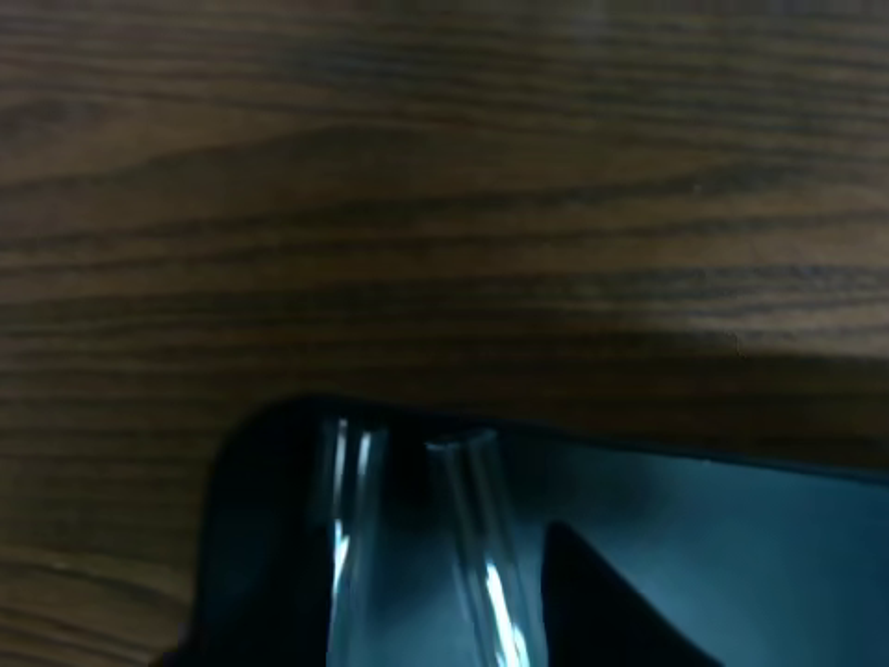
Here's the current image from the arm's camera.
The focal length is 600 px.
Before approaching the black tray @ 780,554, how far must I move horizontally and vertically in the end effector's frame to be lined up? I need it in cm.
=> 8.5 right, then 4.1 down
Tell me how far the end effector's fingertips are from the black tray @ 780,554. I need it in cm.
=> 10.4
